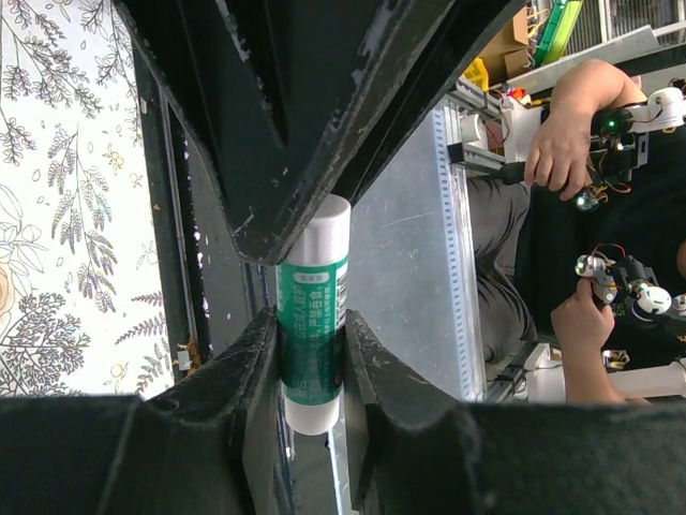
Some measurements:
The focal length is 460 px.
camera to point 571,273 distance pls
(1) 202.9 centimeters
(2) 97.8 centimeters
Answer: 2
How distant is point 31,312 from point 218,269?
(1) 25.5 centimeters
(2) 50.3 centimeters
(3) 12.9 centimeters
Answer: 3
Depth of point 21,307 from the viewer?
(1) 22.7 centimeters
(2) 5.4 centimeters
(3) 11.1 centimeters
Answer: 1
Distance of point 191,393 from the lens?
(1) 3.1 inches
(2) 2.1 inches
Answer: 1
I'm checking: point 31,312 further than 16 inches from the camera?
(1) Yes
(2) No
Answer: 2
